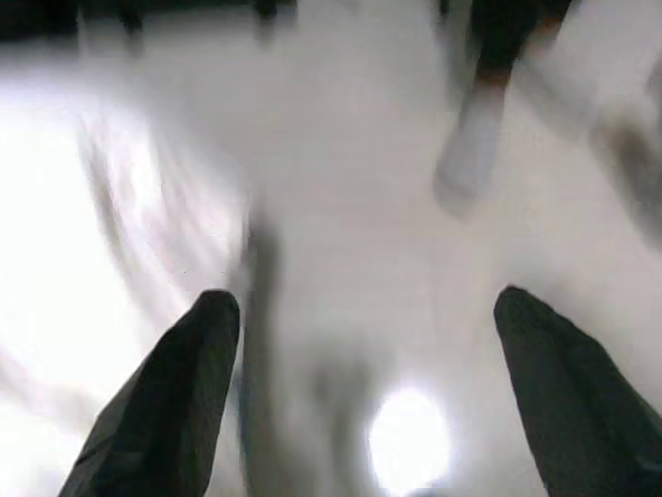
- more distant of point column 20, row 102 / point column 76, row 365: point column 20, row 102
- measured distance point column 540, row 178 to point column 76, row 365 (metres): 0.816
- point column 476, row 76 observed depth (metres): 0.819
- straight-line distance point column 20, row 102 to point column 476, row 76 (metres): 0.710
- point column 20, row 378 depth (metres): 0.252
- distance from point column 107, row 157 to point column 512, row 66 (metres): 0.695
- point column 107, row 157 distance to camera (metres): 0.341
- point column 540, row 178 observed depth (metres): 0.845
